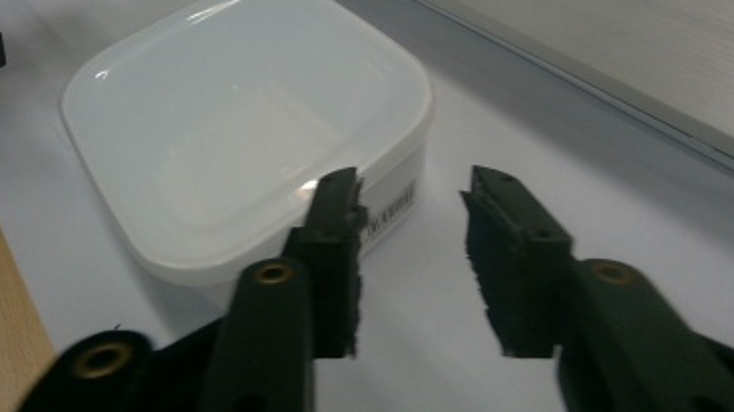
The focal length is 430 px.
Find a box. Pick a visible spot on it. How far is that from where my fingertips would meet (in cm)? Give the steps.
Where the fingertips would meet: pixel (411, 204), depth: about 11.2 cm
Box: pixel (243, 128), depth: about 14.6 cm
Ahead = object depth - fingertip depth = 14.6 - 11.2 = 3.4 cm
Right of the fingertips: about -5.4 cm
Down from the fingertips: about -2.4 cm
Distance = sqrt(ahead^2 + right^2 + down^2) = sqrt(3.4^2 + (-5.4)^2 + (-2.4)^2) = 6.8 cm
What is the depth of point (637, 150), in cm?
20.1
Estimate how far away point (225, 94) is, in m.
0.16
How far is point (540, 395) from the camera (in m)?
0.15
